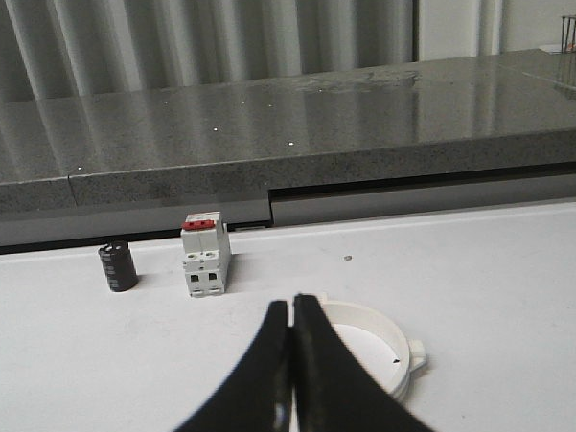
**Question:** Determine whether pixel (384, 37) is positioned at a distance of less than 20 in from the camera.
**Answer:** No.

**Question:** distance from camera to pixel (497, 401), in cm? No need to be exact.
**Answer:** It's 33 cm away.

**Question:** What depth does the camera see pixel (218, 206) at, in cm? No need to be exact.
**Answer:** The camera is 59 cm from pixel (218, 206).

